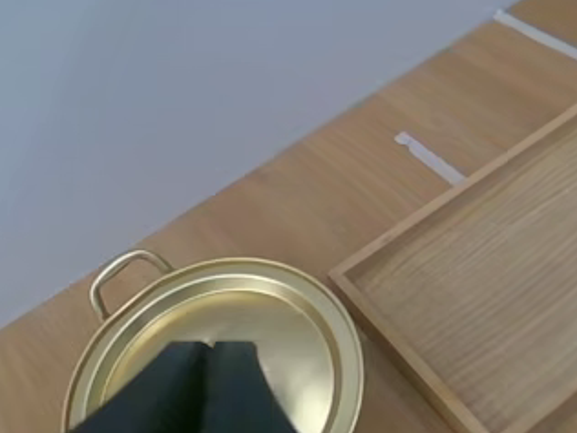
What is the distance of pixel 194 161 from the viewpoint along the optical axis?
1.831 ft

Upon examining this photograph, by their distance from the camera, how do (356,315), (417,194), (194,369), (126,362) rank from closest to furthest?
(194,369) → (126,362) → (356,315) → (417,194)

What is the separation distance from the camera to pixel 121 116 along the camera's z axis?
49.7 centimetres

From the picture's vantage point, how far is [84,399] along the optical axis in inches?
15.84

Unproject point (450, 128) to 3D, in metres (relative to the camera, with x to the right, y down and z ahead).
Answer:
(0.129, -0.071, 0.571)

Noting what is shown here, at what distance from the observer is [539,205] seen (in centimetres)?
49.1

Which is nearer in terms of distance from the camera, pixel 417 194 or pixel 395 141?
pixel 417 194

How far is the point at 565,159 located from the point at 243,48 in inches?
9.68

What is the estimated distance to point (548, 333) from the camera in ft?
1.414

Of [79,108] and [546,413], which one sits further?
[79,108]

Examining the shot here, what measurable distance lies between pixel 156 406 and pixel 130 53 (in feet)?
1.347

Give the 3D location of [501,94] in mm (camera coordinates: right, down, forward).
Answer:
(174, -101, 581)

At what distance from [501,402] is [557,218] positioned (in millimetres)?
140

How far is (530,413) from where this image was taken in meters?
0.388

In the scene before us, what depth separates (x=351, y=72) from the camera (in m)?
0.594

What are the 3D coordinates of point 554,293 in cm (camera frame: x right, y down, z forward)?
(16.5, 4.8, 44.7)

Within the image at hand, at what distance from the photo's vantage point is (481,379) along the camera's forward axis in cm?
42.2

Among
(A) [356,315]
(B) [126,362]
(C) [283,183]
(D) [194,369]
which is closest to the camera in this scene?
(D) [194,369]

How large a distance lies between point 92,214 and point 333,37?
0.231m

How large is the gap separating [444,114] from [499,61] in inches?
3.03

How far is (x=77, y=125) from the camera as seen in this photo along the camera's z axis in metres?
0.482

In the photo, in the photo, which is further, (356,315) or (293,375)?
(356,315)

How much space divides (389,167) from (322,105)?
0.083 m
